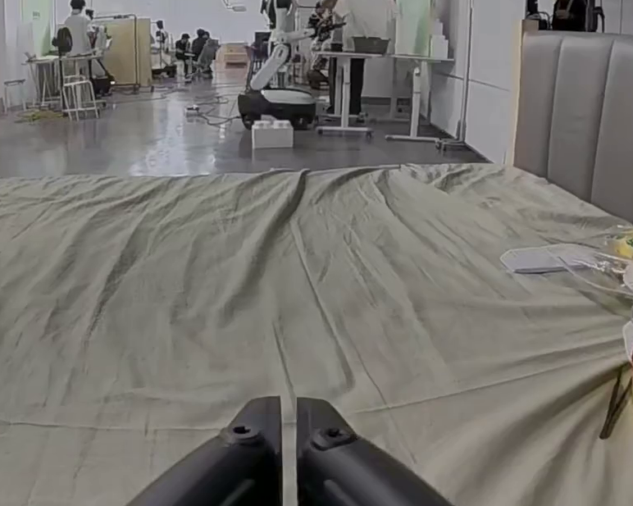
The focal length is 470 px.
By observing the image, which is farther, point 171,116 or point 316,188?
point 171,116

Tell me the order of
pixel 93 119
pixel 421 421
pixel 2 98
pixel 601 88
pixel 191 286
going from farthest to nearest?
pixel 2 98 → pixel 93 119 → pixel 601 88 → pixel 191 286 → pixel 421 421

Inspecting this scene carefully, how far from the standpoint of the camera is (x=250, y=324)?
1.625ft

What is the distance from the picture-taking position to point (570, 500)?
0.934 ft

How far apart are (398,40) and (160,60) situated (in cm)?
411.3

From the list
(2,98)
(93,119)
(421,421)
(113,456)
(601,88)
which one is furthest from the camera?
(2,98)

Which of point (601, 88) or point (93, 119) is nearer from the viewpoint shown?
point (601, 88)

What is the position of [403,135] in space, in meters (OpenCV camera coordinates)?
(0.768, -1.008, 3.918)

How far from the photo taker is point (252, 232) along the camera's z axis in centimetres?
72.4

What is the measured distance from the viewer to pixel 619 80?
718mm

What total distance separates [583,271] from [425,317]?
0.900 feet

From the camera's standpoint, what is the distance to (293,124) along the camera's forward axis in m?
3.98

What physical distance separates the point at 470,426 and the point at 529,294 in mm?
254

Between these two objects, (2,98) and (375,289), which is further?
(2,98)

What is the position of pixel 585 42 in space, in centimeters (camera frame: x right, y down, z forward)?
(56.6, -41.9, 79.6)

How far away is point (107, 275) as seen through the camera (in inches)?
22.50

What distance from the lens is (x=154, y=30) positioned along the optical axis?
6.37m

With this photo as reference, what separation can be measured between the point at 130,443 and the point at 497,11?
3.15 metres

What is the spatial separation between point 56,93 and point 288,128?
433.1 centimetres

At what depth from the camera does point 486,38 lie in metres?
2.84

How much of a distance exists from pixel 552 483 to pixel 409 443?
0.387 feet

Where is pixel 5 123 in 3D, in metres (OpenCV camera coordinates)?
(-3.902, -1.549, 4.819)

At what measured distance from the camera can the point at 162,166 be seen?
318.1cm
